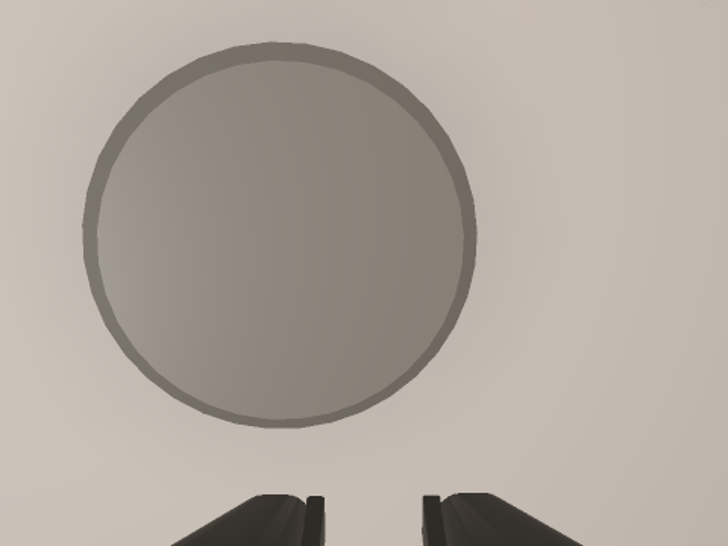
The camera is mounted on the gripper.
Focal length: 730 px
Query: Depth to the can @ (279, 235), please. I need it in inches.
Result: 6.1 inches.
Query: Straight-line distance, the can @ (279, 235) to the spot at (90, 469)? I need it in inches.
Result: 3.7 inches.
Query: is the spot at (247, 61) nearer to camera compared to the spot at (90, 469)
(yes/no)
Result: Yes.
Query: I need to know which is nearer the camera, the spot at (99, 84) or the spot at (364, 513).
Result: The spot at (99, 84).
